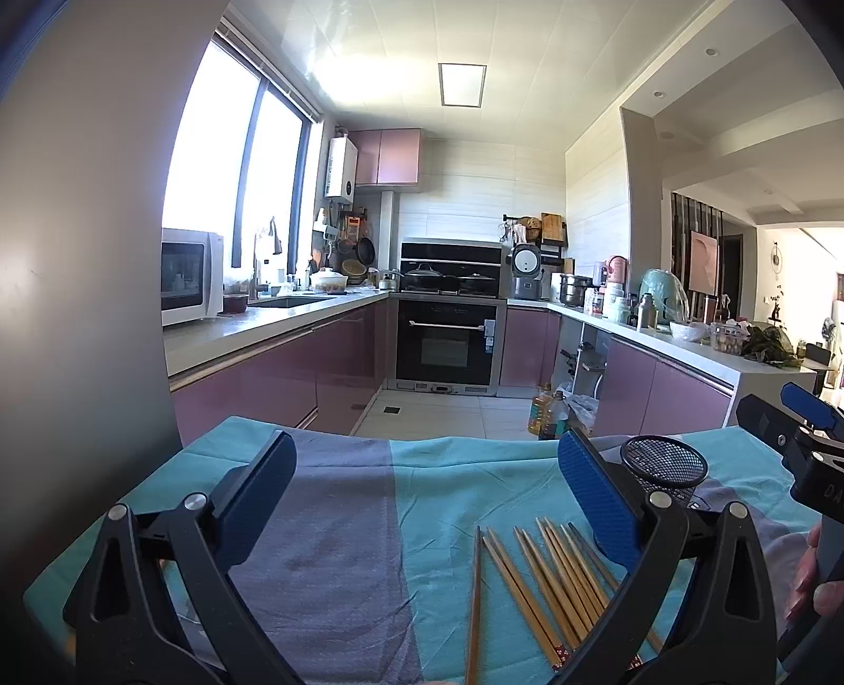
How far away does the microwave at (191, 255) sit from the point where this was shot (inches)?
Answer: 25.5
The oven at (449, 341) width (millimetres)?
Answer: 839
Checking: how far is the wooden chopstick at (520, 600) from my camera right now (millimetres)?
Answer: 172
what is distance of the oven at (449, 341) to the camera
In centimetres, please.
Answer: 252.5
